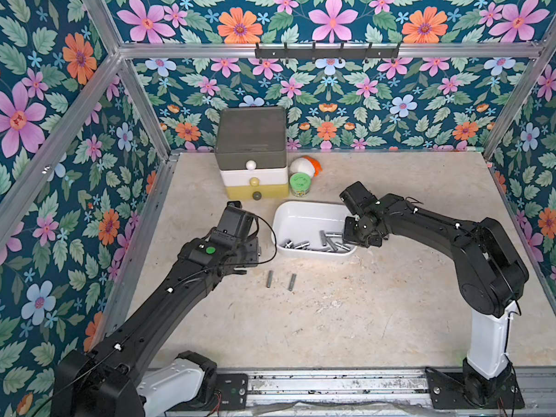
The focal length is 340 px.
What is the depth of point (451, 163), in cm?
120.6
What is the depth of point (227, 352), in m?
0.815
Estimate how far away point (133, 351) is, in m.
0.427
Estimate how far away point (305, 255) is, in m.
0.948
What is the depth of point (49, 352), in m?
0.740
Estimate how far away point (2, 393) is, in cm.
62.8
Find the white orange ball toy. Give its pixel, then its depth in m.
(306, 165), 1.121 m
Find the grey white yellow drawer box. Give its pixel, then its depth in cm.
(251, 150), 94.2 cm
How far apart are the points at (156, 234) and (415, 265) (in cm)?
76.2
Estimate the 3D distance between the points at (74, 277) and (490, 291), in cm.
90.0
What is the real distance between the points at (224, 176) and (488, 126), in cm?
91.9
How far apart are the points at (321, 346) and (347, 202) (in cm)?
35.6
